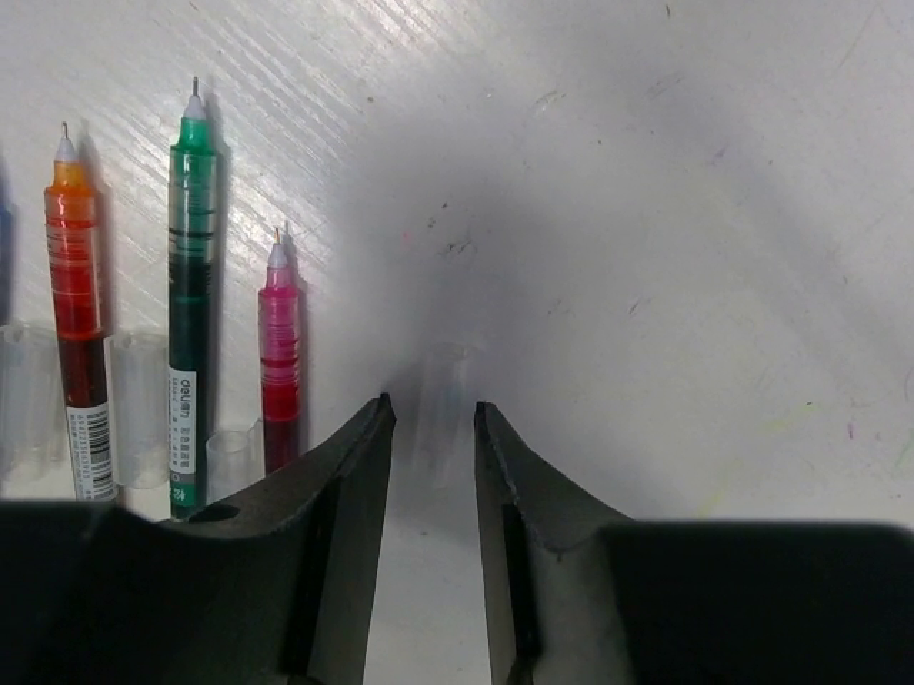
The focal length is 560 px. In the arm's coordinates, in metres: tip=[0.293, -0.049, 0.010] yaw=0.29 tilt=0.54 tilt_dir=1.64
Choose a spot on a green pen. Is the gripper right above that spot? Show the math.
Green pen: at (192, 177)
Where the gripper would land: (431, 406)
Gap right in the picture ≈ -0.051 m
Gap up in the picture ≈ 0.060 m
Picture right, in the arm's axes = (cos(yaw), sin(yaw)) = (cos(0.29), sin(0.29)) = (0.958, 0.286)
Picture up, in the arm's axes = (-sin(yaw), cos(yaw)) = (-0.286, 0.958)
Move = gap right × picture right + gap up × picture up = -0.051 × (0.958, 0.286) + 0.060 × (-0.286, 0.958) = (-0.066, 0.043) m
New position = tip + move = (0.293, -0.049) + (-0.066, 0.043) = (0.227, -0.006) m
Length of the move = √((-0.066)² + 0.043²) = 0.079 m
Lined up (within 0.02 m)? 0.079 ≥ 0.02, so no
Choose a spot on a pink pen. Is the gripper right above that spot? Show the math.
Pink pen: at (280, 328)
Where the gripper would land: (431, 406)
Gap right in the picture ≈ -0.036 m
Gap up in the picture ≈ 0.025 m
Picture right, in the arm's axes = (cos(yaw), sin(yaw)) = (cos(0.29), sin(0.29)) = (0.958, 0.286)
Picture up, in the arm's axes = (-sin(yaw), cos(yaw)) = (-0.286, 0.958)
Move = gap right × picture right + gap up × picture up = -0.036 × (0.958, 0.286) + 0.025 × (-0.286, 0.958) = (-0.042, 0.014) m
New position = tip + move = (0.293, -0.049) + (-0.042, 0.014) = (0.251, -0.035) m
Length of the move = √((-0.042)² + 0.014²) = 0.044 m
Lined up (within 0.02 m)? 0.044 ≥ 0.02, so no
